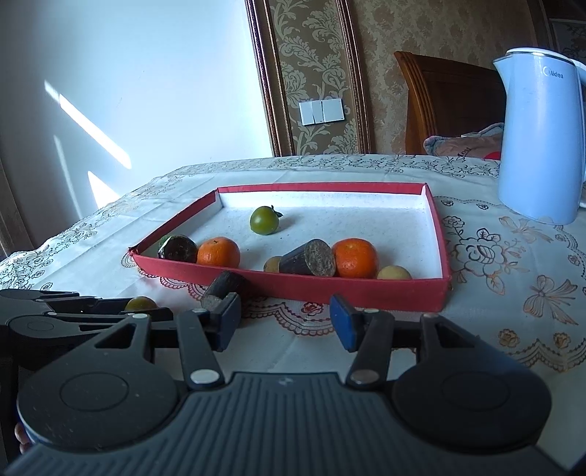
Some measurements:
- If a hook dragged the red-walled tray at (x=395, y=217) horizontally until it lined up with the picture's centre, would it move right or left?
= left
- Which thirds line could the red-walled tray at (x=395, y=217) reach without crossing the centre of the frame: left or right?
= right
